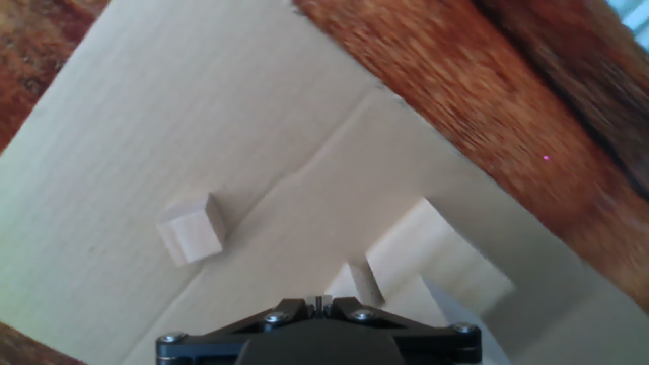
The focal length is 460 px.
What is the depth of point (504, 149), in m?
0.328
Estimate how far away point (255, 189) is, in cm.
30.7
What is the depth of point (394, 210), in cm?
32.6
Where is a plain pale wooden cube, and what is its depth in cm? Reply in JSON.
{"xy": [190, 224], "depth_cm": 27.7}
